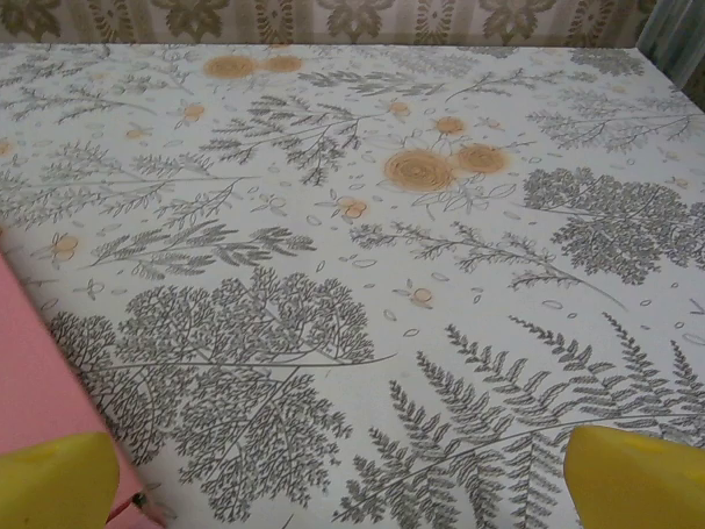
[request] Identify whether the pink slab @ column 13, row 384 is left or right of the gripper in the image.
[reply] Left
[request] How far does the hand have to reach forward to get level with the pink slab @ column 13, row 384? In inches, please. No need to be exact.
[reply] 2 in
